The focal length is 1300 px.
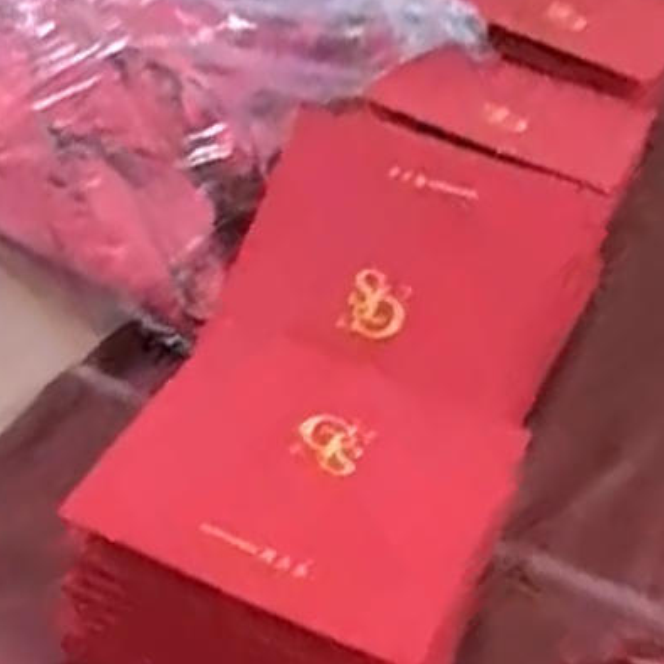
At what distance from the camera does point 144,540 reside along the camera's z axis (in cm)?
46.4

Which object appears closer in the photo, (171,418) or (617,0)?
(171,418)

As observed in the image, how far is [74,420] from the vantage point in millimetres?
612

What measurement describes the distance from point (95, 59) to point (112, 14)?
23mm

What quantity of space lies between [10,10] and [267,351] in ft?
0.764

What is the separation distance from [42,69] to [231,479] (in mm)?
256

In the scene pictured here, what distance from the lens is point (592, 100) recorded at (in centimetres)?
77.7

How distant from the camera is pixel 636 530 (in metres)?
0.633

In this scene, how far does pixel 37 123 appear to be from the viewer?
0.631m

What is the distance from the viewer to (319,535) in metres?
0.479

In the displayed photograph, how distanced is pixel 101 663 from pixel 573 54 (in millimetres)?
483

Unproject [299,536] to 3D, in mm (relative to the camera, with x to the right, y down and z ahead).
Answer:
(-12, 76, 476)

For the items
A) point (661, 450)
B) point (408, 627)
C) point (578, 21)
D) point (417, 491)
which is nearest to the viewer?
point (408, 627)

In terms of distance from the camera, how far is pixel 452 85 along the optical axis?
2.446 ft

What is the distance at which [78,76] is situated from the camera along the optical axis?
2.084 ft

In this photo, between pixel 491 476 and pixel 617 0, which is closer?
pixel 491 476

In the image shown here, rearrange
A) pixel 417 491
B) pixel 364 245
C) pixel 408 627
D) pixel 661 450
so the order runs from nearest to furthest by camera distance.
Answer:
pixel 408 627 < pixel 417 491 < pixel 364 245 < pixel 661 450

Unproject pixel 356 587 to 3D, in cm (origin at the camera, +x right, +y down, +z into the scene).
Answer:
(0.9, 9.1, 46.3)

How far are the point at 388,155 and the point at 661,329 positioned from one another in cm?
20.2

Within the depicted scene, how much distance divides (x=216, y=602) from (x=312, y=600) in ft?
0.116

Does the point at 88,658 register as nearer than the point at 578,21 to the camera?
Yes

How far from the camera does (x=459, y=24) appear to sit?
773mm

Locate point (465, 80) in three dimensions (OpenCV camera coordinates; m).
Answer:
(0.075, -0.142, 0.751)
